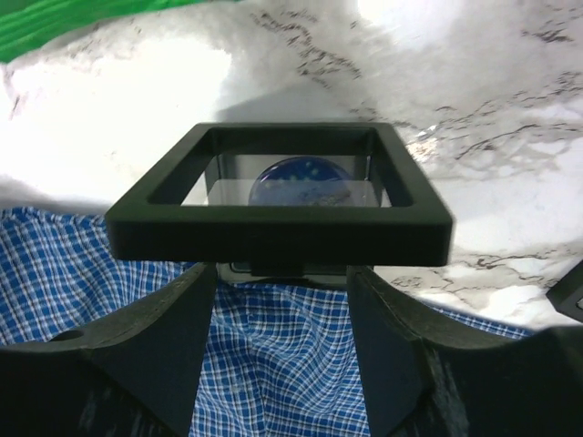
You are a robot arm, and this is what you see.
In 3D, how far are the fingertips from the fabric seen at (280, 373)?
The fabric seen at (280, 373) sits 7.9cm from the gripper's fingertips.
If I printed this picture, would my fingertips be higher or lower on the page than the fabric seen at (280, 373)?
The fingertips are higher in the picture.
